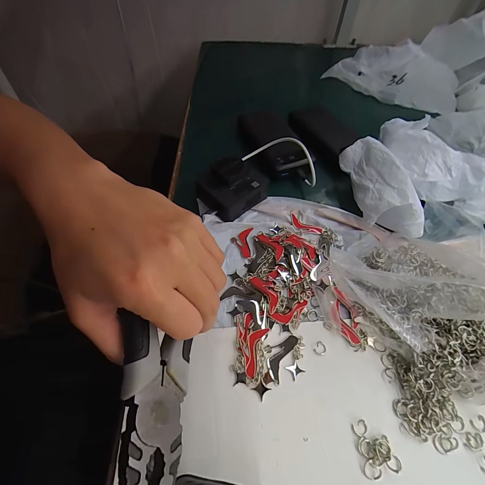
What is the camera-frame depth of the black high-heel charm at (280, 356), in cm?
25.0
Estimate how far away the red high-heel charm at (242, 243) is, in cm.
33.0
